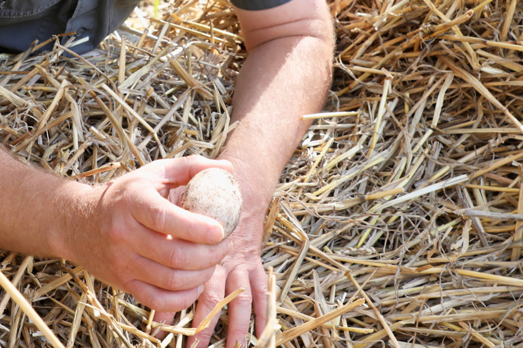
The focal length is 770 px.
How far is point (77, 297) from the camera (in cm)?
88.0
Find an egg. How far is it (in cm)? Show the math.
Location: (213, 197)
Endpoints: (191, 178), (239, 218)
Apparent size = √((239 - 191)² + (218 - 178)²) = 62 px
True size ≈ 6.2 cm
Distance from the camera = focal length × true size / apparent size = 770 × 6.2 / 62 = 77.0 cm
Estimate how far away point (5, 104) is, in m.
1.034
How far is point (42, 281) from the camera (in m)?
0.895
